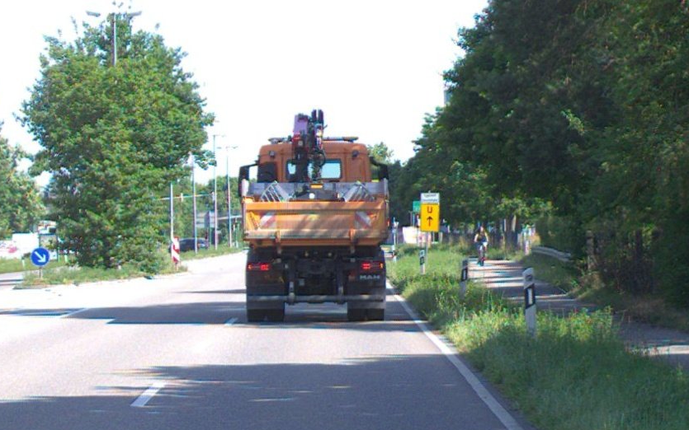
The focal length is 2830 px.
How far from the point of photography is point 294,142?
53812 mm

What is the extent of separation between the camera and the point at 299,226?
159 feet

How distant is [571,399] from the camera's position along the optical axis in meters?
22.4

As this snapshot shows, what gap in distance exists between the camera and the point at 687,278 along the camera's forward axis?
164 ft

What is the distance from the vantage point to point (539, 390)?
84.2ft

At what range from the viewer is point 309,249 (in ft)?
162

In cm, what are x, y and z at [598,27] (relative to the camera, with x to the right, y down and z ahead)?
(469, -344, 5214)

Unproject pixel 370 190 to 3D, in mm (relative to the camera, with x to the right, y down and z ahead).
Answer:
(458, -413, 48424)

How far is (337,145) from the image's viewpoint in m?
49.1

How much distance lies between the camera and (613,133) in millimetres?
44860

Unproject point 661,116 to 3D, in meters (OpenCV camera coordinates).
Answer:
(5.06, -1.57, 45.17)

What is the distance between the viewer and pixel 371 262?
49214 mm
